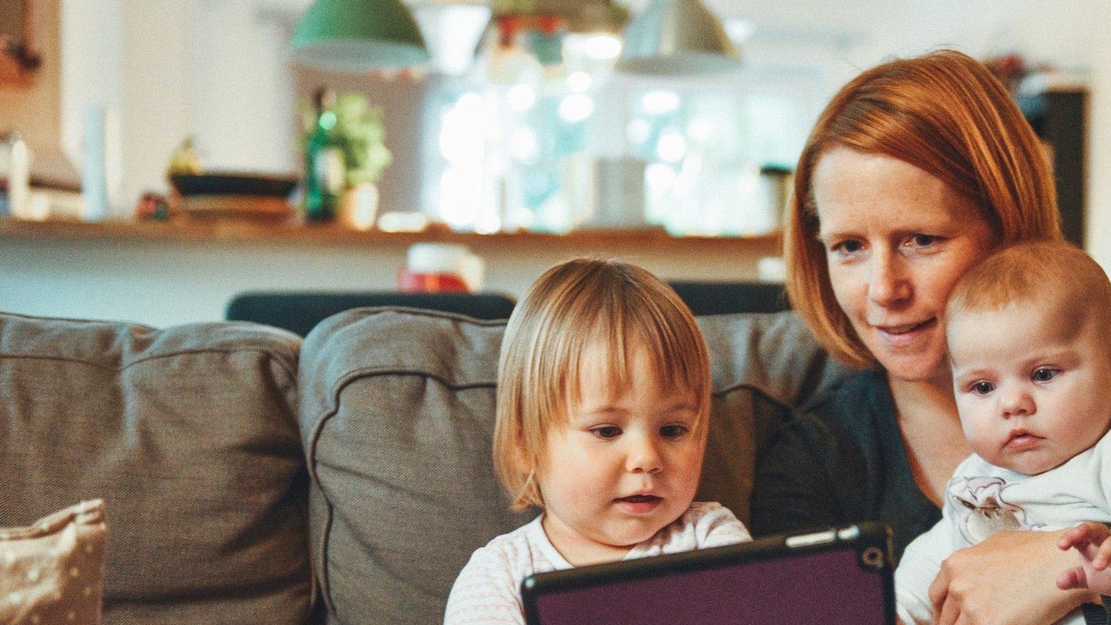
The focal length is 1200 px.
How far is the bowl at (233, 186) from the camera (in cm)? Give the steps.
Edges: (172, 184), (297, 185)
True size ≈ 36.9 cm
Size in pixels = √((297 - 172)² + (185 - 184)²) = 125 px
Depth = focal length · true size / size in pixels = 1200 · 36.9 / 125 = 354.2 cm
